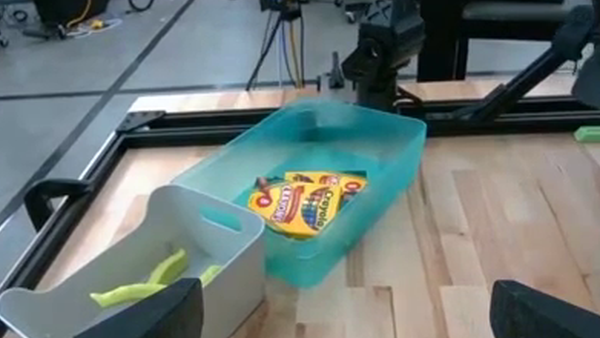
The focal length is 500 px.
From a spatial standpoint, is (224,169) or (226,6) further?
(226,6)

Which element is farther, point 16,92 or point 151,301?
point 16,92

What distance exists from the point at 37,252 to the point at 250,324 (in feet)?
0.847

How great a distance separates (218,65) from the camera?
3243mm

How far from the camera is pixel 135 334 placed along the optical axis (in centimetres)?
7.6

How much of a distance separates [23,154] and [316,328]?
2469 mm

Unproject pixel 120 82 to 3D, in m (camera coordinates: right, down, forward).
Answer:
(-1.111, -0.532, 3.127)

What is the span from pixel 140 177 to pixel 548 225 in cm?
50.4

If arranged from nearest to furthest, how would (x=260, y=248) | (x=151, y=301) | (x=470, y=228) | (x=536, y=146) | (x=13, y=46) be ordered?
(x=151, y=301) → (x=260, y=248) → (x=470, y=228) → (x=536, y=146) → (x=13, y=46)

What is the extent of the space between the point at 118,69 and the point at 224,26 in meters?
0.947

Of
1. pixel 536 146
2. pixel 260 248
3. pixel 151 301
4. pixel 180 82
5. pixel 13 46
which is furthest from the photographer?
pixel 13 46

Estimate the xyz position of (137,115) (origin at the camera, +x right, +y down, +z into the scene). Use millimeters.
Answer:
(-251, -81, 777)

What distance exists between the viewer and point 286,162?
67.9 centimetres

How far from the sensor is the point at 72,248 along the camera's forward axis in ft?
1.810

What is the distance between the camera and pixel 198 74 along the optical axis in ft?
10.306

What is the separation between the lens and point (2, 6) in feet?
13.090

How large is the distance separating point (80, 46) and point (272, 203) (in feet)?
12.311

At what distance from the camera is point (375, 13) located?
0.611 metres

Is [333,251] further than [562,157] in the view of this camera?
No

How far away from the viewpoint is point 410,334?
41.9cm

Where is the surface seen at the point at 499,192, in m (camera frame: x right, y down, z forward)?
(0.234, 0.028, 0.580)

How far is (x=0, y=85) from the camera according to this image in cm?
327.0

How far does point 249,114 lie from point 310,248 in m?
0.362
